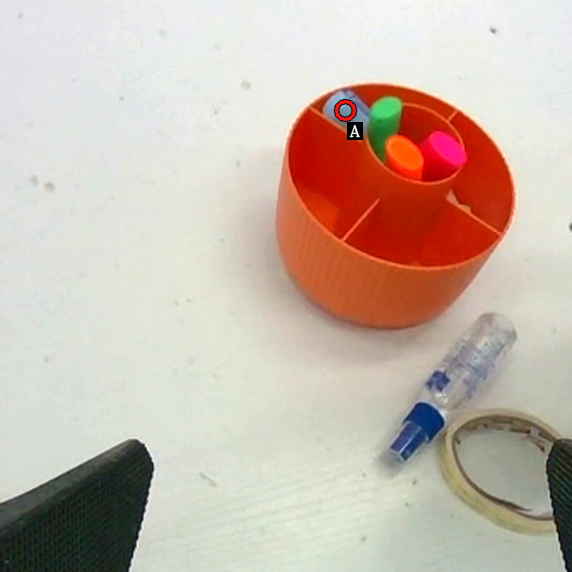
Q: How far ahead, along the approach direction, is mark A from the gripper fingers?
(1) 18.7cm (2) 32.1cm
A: 2
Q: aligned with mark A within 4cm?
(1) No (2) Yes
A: 1
